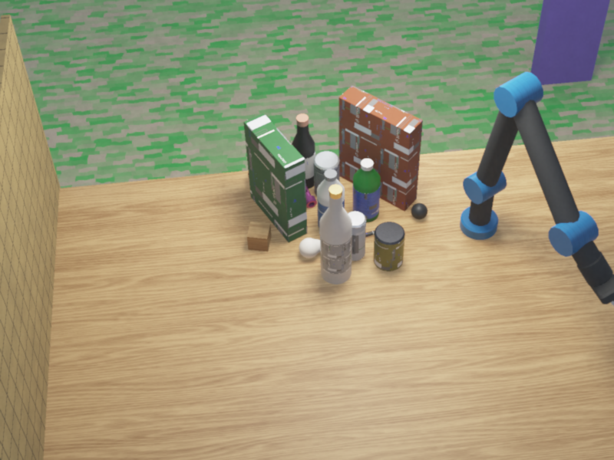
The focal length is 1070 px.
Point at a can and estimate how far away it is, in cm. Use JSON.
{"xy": [388, 246], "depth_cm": 256.6}
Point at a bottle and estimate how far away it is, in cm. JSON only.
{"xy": [366, 191], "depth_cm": 265.8}
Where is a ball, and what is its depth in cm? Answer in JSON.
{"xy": [419, 211], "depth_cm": 272.0}
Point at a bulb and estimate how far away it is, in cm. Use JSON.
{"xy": [309, 248], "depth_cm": 264.1}
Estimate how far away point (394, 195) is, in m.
2.75
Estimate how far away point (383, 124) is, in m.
2.60
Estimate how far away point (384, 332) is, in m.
2.52
